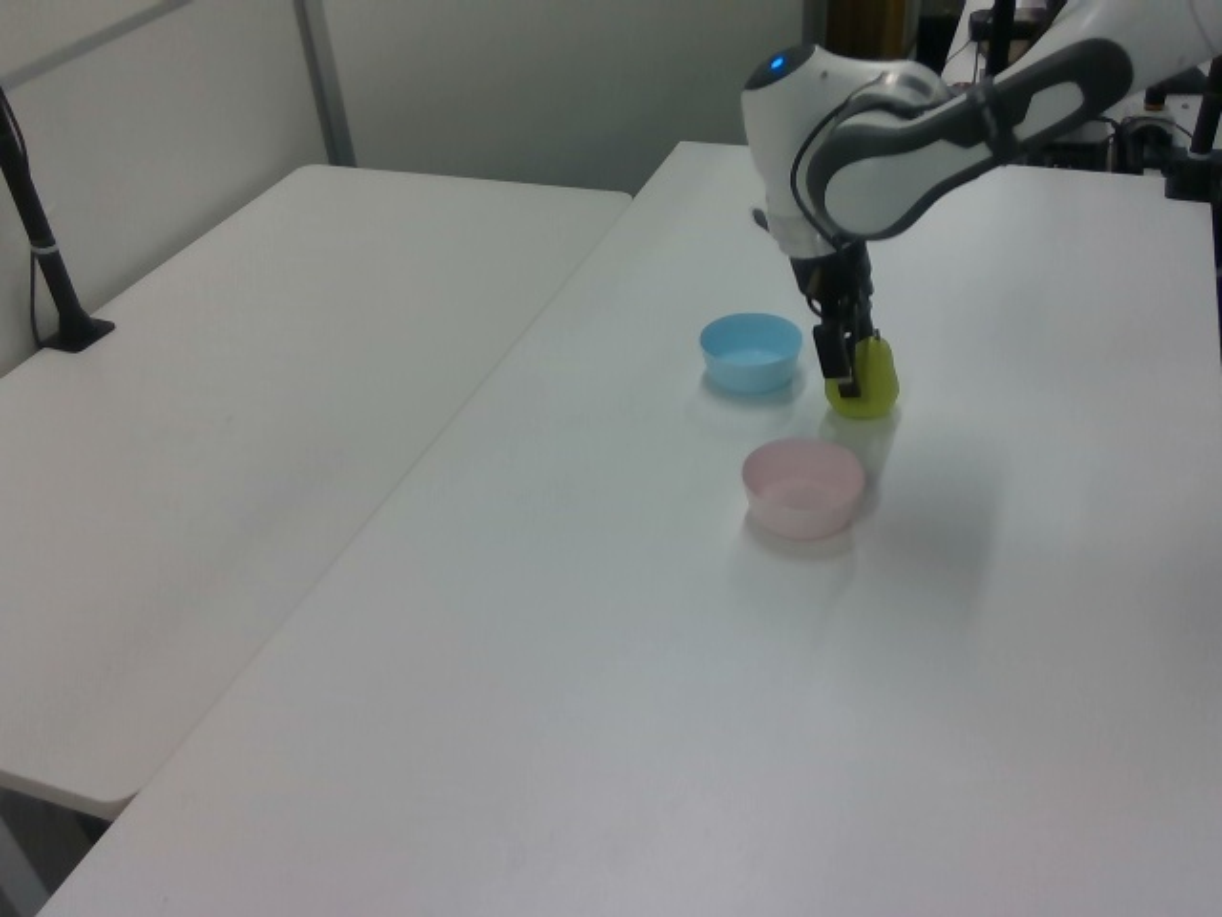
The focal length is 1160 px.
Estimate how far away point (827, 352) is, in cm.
114.5
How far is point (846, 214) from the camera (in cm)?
96.1
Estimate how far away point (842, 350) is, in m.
1.138
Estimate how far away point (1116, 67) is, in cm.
84.8
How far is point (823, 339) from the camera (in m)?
1.139
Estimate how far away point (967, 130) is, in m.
0.898
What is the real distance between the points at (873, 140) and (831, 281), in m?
0.216
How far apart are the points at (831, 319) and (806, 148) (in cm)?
18.2
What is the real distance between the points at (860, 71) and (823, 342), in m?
0.259
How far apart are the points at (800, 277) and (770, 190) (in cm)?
10.2
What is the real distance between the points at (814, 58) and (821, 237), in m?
0.163
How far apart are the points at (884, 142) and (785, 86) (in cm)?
12.6
